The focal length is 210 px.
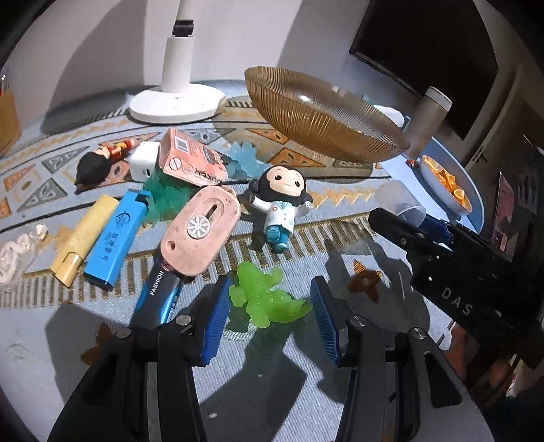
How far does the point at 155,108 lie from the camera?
0.219 metres

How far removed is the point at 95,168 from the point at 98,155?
1.4 cm

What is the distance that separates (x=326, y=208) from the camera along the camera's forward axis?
203mm

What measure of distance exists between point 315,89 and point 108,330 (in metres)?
0.463

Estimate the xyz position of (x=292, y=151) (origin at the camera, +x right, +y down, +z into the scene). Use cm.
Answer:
(3.0, -9.7, 25.5)

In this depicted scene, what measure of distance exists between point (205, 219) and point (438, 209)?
40.4 centimetres

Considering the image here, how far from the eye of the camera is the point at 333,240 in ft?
0.588

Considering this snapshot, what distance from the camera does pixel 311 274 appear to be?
152 mm

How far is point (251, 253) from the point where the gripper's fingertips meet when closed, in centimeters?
2.9

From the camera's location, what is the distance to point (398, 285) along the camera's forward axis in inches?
6.61

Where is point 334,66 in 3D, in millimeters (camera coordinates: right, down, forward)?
(154, -385, 376)

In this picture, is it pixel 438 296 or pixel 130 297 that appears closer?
pixel 438 296

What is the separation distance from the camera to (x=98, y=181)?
14.2cm

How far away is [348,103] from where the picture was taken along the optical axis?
345mm

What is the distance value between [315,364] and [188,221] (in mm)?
119

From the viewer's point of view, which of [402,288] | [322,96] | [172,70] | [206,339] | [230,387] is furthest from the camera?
[322,96]

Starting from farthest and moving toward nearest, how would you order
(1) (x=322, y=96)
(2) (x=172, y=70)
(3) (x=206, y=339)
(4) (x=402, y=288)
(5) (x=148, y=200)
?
(1) (x=322, y=96), (2) (x=172, y=70), (4) (x=402, y=288), (5) (x=148, y=200), (3) (x=206, y=339)

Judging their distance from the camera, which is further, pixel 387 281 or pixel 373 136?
pixel 373 136

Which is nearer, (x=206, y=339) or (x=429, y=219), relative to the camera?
(x=206, y=339)

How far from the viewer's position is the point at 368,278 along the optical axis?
0.164m

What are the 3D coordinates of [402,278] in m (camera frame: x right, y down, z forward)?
(0.131, 0.051, 0.174)

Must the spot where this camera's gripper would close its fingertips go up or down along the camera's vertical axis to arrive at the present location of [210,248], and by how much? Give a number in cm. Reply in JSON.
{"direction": "up", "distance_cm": 2.3}

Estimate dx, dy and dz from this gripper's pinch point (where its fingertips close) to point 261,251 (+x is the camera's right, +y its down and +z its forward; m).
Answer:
(-0.006, -0.017, 0.023)

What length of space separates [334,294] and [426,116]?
458 millimetres

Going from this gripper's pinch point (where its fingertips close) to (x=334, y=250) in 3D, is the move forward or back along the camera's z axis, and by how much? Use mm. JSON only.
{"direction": "forward", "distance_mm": 42}

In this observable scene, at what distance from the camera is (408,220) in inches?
5.84

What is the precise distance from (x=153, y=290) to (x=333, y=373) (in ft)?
0.411
